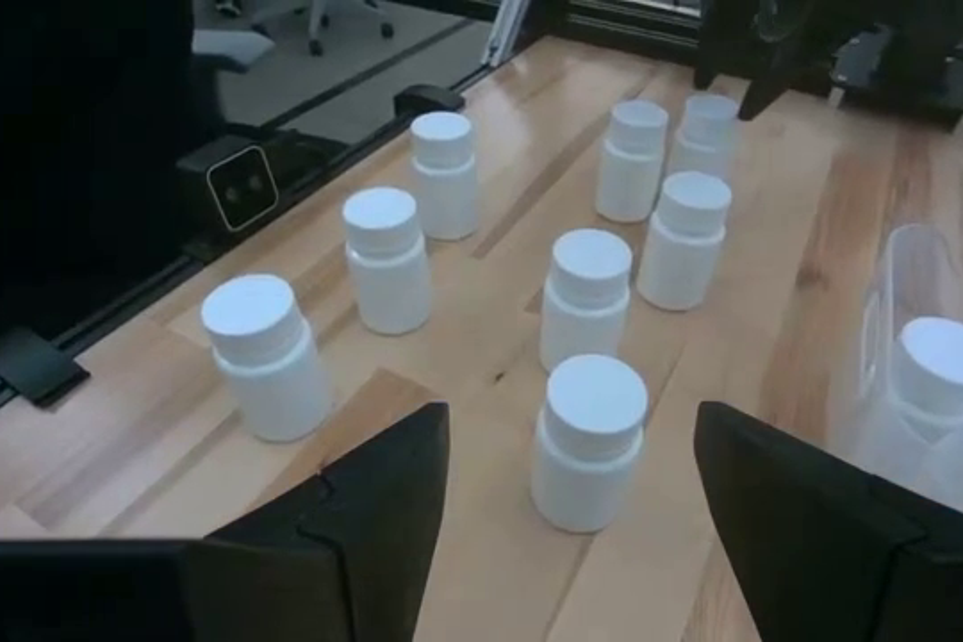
Query: If the image were flipped only top to bottom, which side of the bottle @ (x=264, y=355) would the cap @ (x=594, y=391) be on, right or left? Answer in JSON.
Result: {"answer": "right"}
Query: An arrow in the image starts at the bottle @ (x=264, y=355) and ends at the cap @ (x=594, y=391). Ignoring vertical movement, which way does it point, right or left? Answer in JSON.
Result: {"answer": "right"}
